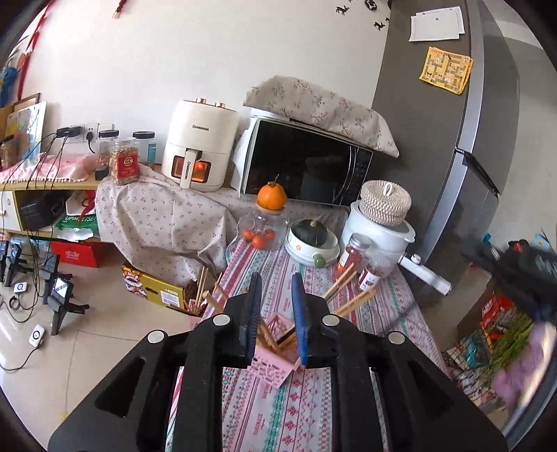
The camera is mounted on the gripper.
### Is the pink slatted basket at pixel (269, 368) farther from the camera than the microwave at pixel (318, 165), or is it the other way around?
A. the microwave
B. the pink slatted basket
A.

### Tell me how wide the green squash at pixel (312, 233) is.
A. 15.8 cm
B. 10.1 cm
B.

### Checking: how far is the green squash at pixel (312, 233) from the woven lid at pixel (385, 203)?
A. 80.4 cm
B. 43.0 cm
C. 22.9 cm
C.

### Tell me which of the woven lid at pixel (385, 203) and the green squash at pixel (312, 233) sits nearer to the lens.
A. the green squash
B. the woven lid
B.

